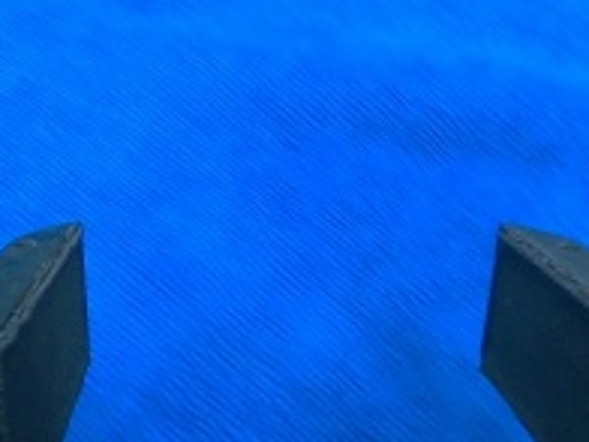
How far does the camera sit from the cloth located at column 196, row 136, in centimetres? 14.9 cm
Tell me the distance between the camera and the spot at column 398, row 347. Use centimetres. 13.0 cm
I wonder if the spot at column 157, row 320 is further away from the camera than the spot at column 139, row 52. no
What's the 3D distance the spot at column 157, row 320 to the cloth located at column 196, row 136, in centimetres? 4.5 cm
